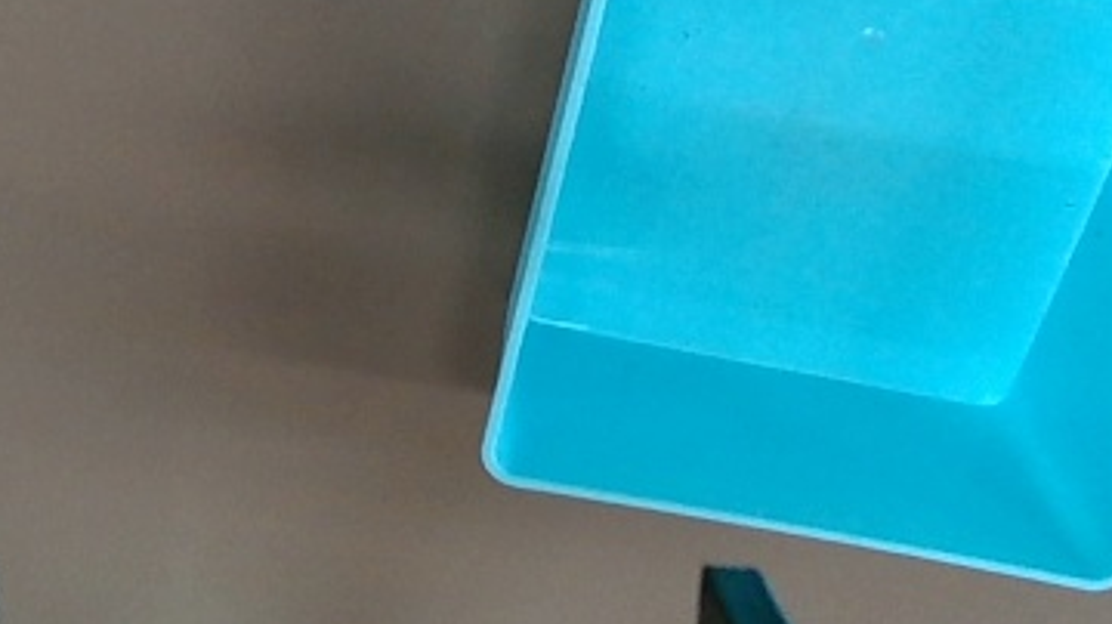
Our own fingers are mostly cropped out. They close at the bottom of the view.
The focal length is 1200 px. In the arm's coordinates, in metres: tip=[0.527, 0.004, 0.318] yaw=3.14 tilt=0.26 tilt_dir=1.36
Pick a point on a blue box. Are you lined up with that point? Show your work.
Blue box: at (989, 63)
Spot straight below the gripper: (445, 13)
Gap right in the picture ~ 0.212 m
Gap up in the picture ~ -0.019 m
Picture right, in the arm's axes = (cos(yaw), sin(yaw)) = (cos(3.14), sin(3.14)) = (-1.000, 0.002)
Picture up, in the arm's axes = (-sin(yaw), cos(yaw)) = (-0.002, -1.000)
Move = gap right * picture right + gap up * picture up = 0.212 * (-1.000, 0.002) + (-0.019) * (-0.002, -1.000) = (-0.212, 0.019) m
Goal = tip + move = (0.527, 0.004) + (-0.212, 0.019) = (0.315, 0.023) m
Length of the move = sqrt((-0.212)**2 + 0.019**2) = 0.213 m
Lined up (within 0.02 m)? 0.213 >= 0.02, so no
